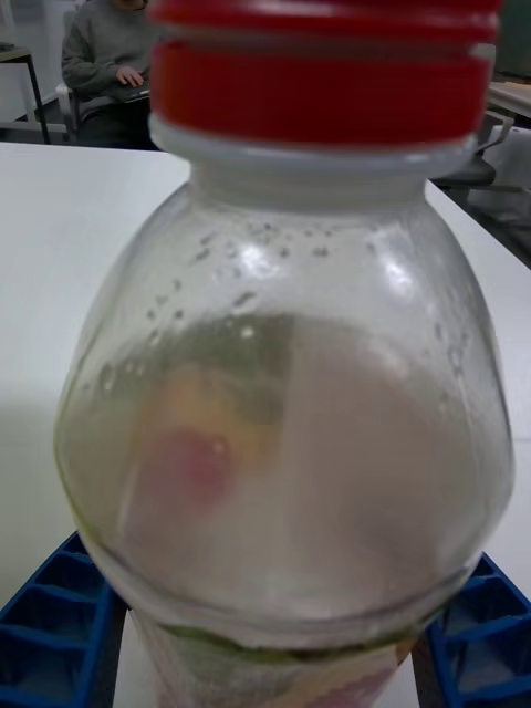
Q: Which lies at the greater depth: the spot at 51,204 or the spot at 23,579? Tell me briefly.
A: The spot at 51,204, it's more distant.
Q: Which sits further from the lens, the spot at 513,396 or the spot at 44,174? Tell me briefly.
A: The spot at 44,174 is further away.
